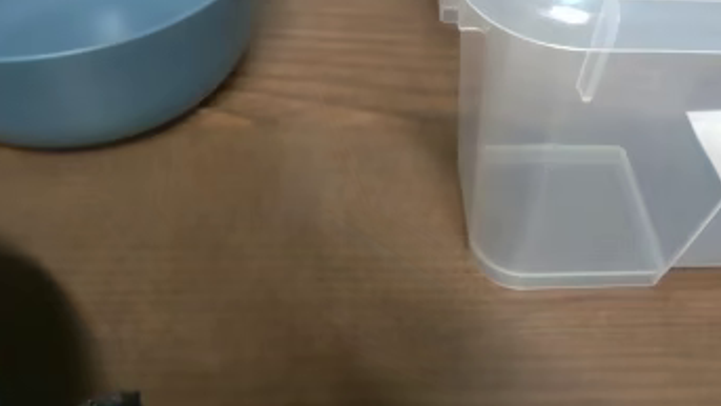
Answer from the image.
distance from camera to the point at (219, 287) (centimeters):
26.2
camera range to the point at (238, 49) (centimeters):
31.0
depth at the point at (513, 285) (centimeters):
25.9
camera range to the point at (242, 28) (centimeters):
30.5
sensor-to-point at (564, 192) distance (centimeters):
20.9
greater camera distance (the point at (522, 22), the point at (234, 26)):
point at (234, 26)
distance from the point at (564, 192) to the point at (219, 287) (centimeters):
13.1
